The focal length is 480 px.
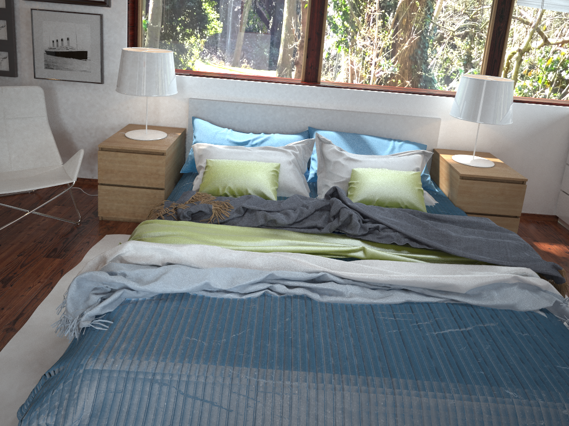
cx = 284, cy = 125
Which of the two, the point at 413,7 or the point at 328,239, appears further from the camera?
the point at 413,7

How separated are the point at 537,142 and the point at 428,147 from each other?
32.6 inches

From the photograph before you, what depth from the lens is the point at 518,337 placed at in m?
1.81

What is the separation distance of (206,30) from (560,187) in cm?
295

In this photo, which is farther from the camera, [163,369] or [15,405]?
[15,405]

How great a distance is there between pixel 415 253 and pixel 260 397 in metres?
1.08

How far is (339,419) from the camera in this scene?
1.44 meters

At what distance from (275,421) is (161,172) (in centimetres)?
190

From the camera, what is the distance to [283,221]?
2377 millimetres

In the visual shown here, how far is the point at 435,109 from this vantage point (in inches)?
142

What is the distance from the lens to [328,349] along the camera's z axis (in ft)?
5.45

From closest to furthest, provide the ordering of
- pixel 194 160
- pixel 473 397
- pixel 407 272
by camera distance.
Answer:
1. pixel 473 397
2. pixel 407 272
3. pixel 194 160

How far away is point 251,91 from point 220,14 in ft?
2.02

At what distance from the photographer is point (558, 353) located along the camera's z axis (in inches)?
68.5

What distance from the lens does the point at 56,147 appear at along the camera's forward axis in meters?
3.27

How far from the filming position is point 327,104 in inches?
142

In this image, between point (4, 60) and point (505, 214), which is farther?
point (4, 60)

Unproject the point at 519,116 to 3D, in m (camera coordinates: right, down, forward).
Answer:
(1.75, -0.07, 3.61)

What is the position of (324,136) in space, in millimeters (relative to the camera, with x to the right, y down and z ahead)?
(284, 79, 3463)

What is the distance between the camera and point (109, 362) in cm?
152

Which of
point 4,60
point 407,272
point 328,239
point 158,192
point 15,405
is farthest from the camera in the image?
point 4,60

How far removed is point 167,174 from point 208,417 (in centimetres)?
188

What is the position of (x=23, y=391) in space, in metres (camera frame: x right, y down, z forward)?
(-0.92, 0.94, 1.72)
